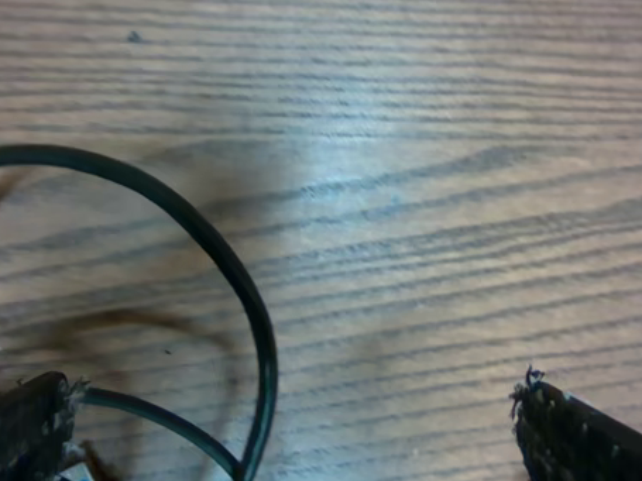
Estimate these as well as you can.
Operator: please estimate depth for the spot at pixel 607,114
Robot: approximately 16.4 cm
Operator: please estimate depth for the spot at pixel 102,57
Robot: approximately 13.8 cm
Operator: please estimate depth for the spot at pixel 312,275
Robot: approximately 15.1 cm
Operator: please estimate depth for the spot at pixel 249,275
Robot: approximately 14.8 cm
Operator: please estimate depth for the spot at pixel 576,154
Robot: approximately 16.3 cm
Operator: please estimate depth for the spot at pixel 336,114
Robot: approximately 15.0 cm
